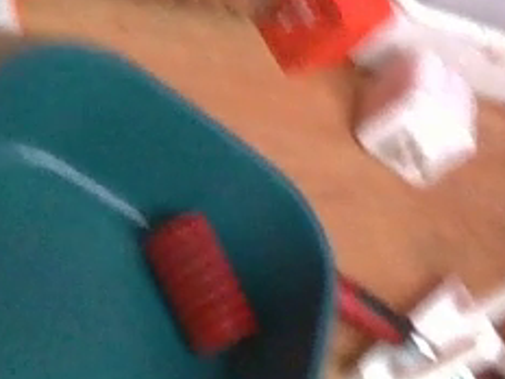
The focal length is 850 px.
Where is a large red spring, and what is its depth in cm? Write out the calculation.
Position in the image: (199, 284)
Opposite edges: (168, 221), (230, 345)
Size in pixels = sqrt((230 - 168)^2 + (345 - 221)^2) = 139 px
Real size ≈ 5.9 cm
Distance = focal length * real size / size in pixels = 850 * 5.9 / 139 = 36.1 cm
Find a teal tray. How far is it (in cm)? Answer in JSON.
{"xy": [1, 255], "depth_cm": 32.8}
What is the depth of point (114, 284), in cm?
35.6
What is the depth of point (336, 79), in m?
0.57
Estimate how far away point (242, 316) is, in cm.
36.1
